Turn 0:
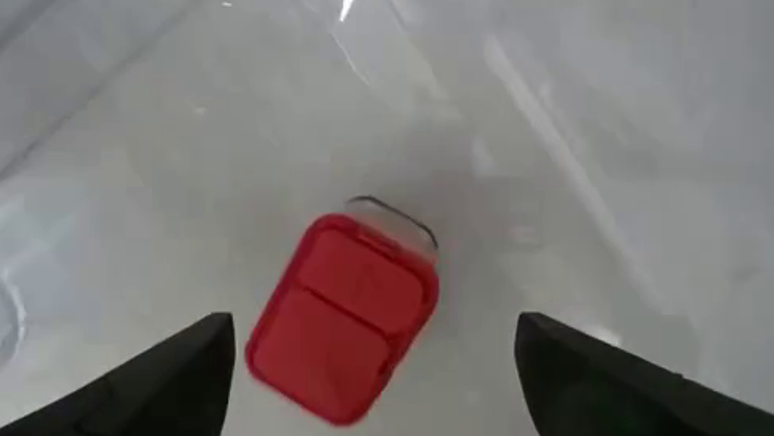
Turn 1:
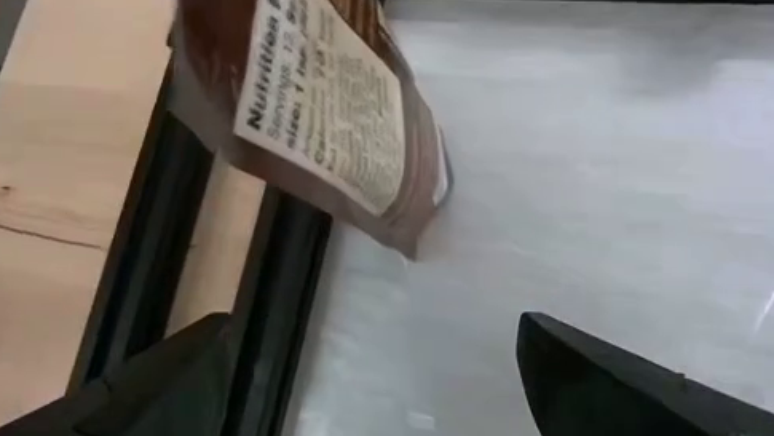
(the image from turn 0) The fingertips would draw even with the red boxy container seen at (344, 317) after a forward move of 5.2cm.
